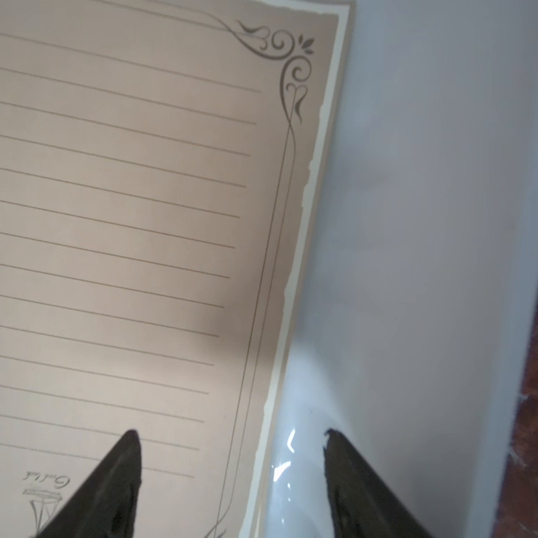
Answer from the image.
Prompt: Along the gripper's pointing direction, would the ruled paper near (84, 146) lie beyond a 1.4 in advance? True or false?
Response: True.

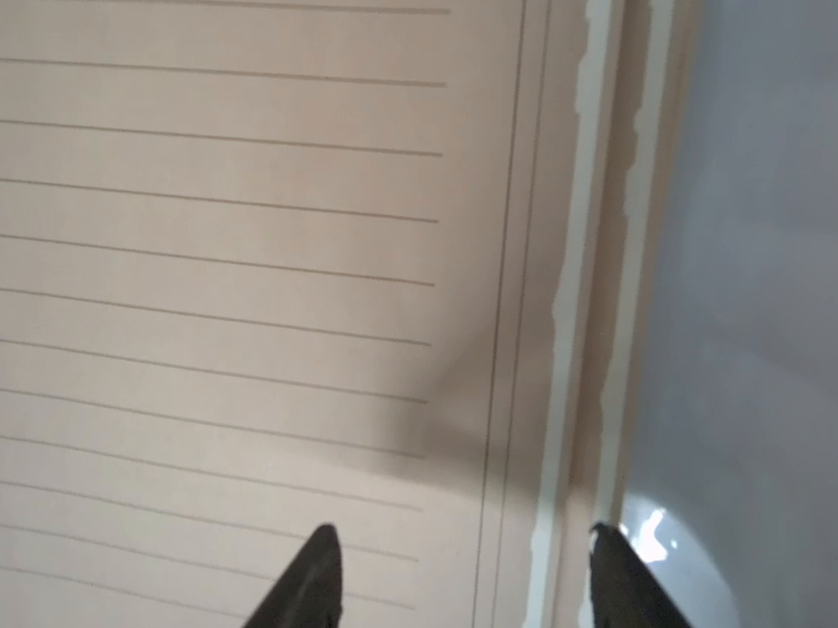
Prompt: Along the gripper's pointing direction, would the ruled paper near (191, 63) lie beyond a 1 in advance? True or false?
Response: True.

